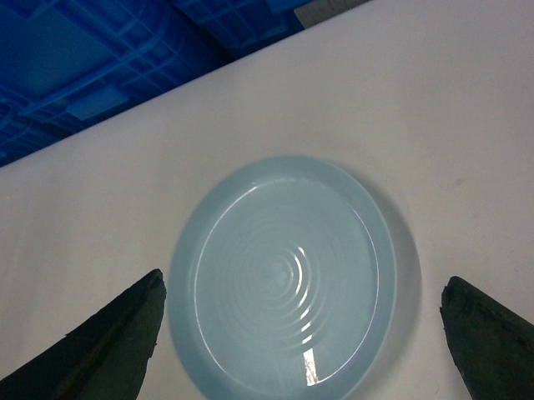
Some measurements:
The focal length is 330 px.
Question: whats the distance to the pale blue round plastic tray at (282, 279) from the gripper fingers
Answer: 6.0 in

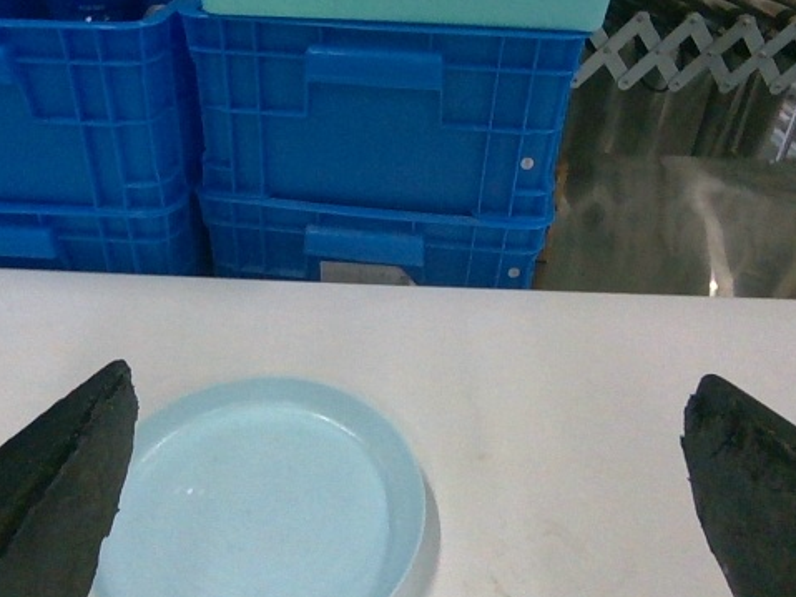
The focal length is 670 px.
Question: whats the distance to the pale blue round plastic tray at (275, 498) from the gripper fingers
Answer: 12.0 in

